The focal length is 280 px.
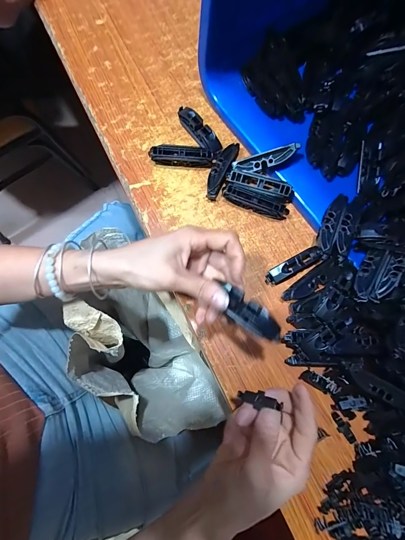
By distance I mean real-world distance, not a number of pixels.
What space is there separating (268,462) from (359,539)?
0.173 metres

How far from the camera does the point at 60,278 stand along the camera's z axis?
26.4 centimetres

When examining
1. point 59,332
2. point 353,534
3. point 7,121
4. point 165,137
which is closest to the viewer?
point 353,534

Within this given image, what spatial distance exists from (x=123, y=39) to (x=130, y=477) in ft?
2.045

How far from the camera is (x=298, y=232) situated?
0.351m

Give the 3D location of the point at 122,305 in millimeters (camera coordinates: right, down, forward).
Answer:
(-127, 57, 430)

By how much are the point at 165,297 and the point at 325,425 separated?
26.2cm

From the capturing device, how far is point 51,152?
2.382 ft

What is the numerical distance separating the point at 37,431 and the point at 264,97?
0.495 m

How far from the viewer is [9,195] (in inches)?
34.73

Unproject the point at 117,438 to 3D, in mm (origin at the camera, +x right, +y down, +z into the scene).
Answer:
(-124, 247, 388)

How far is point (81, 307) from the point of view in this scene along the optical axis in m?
0.341

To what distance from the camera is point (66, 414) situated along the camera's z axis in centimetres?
35.4

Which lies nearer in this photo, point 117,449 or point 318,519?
point 318,519

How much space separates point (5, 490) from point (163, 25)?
61.2 centimetres

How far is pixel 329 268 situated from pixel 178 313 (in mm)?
216

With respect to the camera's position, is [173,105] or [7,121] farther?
[7,121]

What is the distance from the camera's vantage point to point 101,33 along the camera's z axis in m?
0.401

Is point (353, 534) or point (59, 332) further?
point (59, 332)

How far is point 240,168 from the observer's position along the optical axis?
34.5 cm

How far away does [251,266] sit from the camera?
0.334m

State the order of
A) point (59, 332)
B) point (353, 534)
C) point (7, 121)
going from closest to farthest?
point (353, 534) → point (59, 332) → point (7, 121)

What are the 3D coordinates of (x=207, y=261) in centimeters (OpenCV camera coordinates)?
(0.4, -0.7, 26.5)
